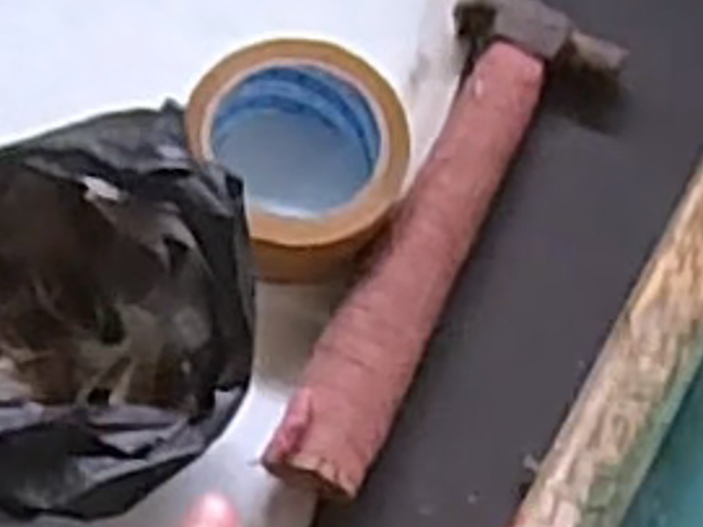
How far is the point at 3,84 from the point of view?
704 millimetres

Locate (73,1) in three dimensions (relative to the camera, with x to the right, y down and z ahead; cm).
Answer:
(-13.3, -12.6, 72.5)

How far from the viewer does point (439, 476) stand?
0.655 m

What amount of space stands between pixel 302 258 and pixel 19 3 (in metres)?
0.191

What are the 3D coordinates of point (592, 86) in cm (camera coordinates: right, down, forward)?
(11.0, -8.1, 72.4)

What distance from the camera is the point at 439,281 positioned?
26.12 inches

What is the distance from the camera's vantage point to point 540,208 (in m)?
0.702

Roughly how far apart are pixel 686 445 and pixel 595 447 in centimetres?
6.1

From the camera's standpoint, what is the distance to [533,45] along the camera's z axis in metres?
0.722

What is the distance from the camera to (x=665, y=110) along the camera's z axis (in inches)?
28.60

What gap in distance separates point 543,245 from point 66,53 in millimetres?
239

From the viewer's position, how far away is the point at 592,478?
2.079ft

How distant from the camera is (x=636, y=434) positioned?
64.3 centimetres

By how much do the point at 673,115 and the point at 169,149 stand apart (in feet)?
0.926

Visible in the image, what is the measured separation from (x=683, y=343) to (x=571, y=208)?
0.083 meters

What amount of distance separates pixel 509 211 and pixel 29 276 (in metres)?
0.218

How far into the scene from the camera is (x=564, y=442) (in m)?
0.642

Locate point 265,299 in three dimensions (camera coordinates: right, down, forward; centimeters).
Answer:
(-3.7, 1.6, 66.3)

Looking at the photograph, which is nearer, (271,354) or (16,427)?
(16,427)
